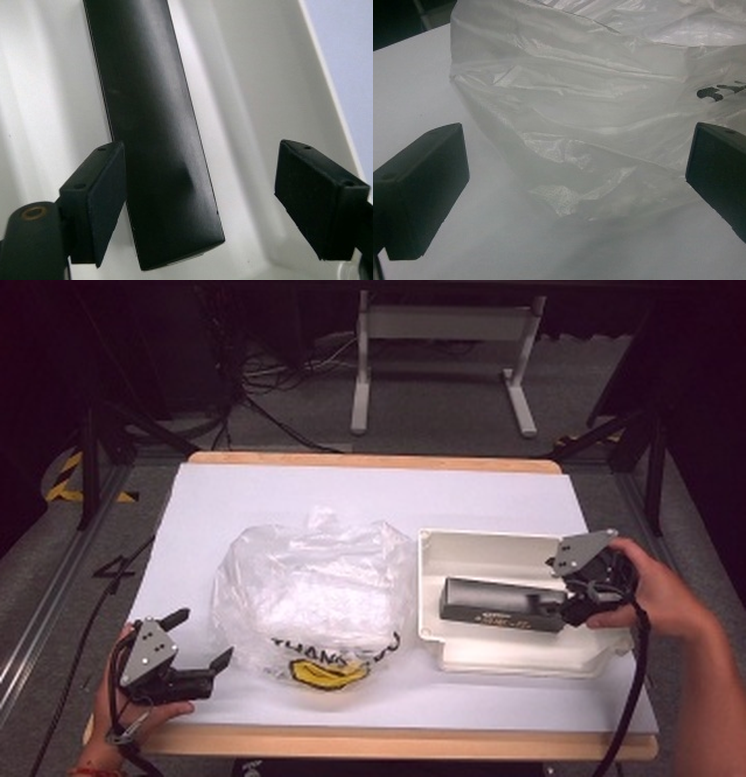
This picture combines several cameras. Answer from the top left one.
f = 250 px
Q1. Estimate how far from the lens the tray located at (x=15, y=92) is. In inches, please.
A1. 6.5 inches, roughly.

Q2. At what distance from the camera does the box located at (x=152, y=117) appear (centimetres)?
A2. Close to 13.6 centimetres.

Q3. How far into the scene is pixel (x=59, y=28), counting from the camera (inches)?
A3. Roughly 7.1 inches from the viewpoint.

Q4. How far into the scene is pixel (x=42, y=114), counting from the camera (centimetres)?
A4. I'd say 16.9 centimetres.

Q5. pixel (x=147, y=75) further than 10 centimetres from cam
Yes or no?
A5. yes

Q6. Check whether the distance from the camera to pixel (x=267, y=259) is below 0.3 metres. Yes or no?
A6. yes

